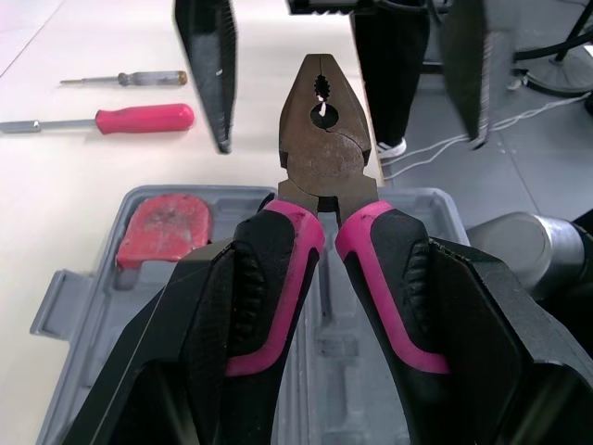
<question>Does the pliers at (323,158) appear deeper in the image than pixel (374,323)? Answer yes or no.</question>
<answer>Yes</answer>
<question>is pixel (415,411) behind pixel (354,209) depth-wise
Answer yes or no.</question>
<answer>No</answer>
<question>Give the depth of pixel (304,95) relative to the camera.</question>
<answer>About 0.107 metres from the camera.</answer>
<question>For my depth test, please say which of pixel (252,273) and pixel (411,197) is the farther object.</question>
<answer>pixel (411,197)</answer>
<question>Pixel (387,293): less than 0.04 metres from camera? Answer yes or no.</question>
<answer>No</answer>
